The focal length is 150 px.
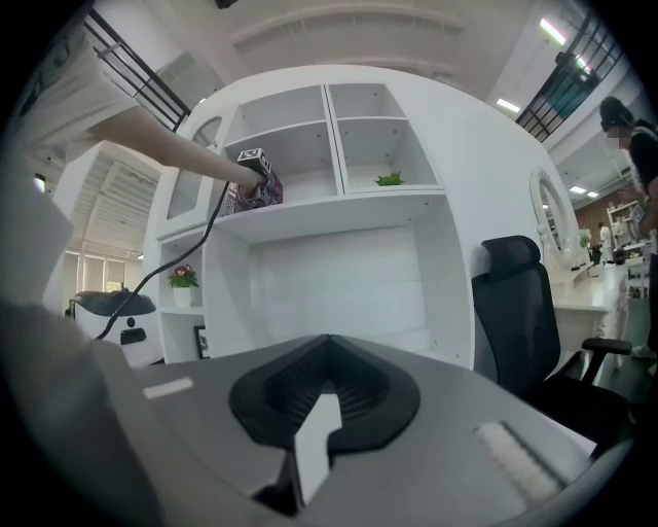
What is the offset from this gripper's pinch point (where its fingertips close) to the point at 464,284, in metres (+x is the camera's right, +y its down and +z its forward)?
(0.355, 0.010, 0.223)

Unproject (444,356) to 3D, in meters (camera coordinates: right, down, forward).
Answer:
(0.385, 0.326, 0.406)

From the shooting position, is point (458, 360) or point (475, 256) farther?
point (475, 256)

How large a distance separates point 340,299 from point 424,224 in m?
0.414

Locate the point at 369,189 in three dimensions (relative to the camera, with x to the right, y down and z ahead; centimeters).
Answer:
(10.0, -18.1, 37.3)

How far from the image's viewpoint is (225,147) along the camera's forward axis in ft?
1.439

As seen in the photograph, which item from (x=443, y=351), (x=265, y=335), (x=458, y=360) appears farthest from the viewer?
(x=265, y=335)

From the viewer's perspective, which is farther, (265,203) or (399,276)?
(399,276)

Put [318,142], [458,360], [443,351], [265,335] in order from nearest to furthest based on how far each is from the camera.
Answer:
[458,360]
[443,351]
[318,142]
[265,335]

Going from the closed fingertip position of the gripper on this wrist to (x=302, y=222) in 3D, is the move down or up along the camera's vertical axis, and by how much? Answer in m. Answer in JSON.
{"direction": "up", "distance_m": 0.174}

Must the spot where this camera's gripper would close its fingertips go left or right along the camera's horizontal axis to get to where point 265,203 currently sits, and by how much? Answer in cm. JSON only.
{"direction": "left", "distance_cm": 19.2}

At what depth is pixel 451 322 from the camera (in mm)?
383

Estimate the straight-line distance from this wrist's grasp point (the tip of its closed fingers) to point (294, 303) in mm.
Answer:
532

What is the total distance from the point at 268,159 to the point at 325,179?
257 mm

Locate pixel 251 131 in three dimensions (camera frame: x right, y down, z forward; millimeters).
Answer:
(-418, -680, 624)

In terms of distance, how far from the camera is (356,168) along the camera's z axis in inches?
25.67

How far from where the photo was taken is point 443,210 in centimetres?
37.9

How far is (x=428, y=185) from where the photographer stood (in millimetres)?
363

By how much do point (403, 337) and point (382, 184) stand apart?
564 mm

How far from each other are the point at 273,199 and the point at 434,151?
82.2 cm

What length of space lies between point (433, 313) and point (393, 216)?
1.236ft

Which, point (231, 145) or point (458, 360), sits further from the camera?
point (231, 145)

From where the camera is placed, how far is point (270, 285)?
0.626 metres

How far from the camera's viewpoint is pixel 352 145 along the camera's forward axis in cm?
53.2

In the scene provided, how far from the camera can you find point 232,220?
398mm

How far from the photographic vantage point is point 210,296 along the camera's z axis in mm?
363

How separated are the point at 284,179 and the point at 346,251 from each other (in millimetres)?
449
